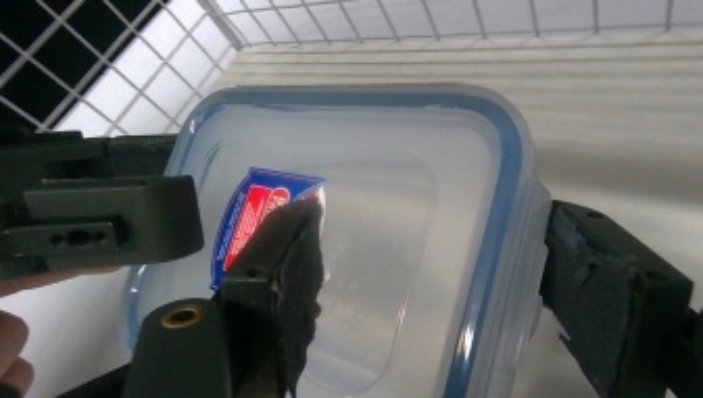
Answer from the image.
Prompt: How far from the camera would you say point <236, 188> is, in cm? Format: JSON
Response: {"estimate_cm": 12.1}

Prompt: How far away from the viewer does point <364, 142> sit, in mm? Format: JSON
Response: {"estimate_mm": 97}

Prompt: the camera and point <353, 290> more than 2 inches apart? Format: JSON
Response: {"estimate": true}

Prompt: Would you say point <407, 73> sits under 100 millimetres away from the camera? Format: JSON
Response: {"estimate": false}

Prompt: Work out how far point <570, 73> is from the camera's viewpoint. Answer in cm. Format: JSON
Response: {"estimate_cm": 18.0}

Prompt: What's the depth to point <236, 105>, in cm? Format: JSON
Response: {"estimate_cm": 14.6}

